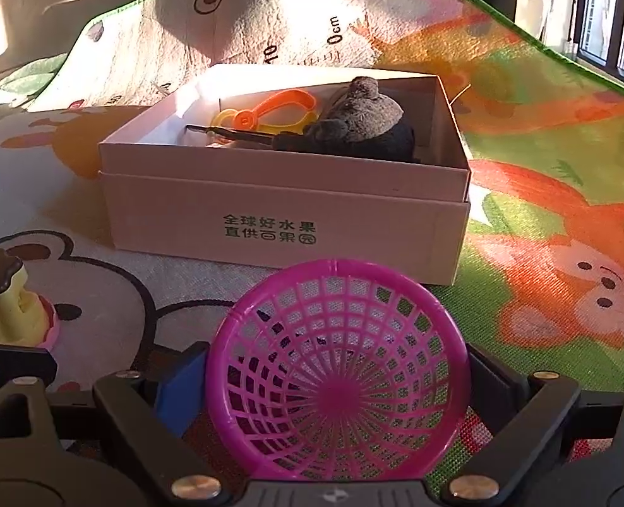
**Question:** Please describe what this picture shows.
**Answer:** A robotic gripper holds a magenta plastic basket in front of an open, pale cardboard box containing a dark fuzzy object and an orange and yellow item, all on a colorful mat with cartoon animals.

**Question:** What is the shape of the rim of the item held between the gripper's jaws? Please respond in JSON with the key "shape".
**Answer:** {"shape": "round"}

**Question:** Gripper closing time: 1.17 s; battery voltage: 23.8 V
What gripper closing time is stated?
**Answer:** 1.17 s

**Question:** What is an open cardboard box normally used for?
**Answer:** Storing or carrying items

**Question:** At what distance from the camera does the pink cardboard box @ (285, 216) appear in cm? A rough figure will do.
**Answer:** 24

